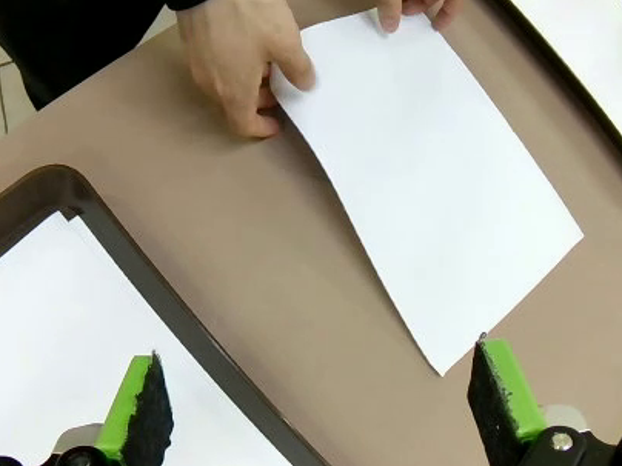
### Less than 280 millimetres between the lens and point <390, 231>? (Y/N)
N

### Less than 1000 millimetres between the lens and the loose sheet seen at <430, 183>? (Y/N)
Y

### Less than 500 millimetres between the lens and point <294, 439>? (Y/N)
Y

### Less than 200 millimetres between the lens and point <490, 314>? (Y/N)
N

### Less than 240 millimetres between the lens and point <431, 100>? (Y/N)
N

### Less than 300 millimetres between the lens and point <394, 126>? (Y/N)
N

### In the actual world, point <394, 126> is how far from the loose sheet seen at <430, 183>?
about 58 millimetres

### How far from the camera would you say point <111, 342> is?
about 367 millimetres

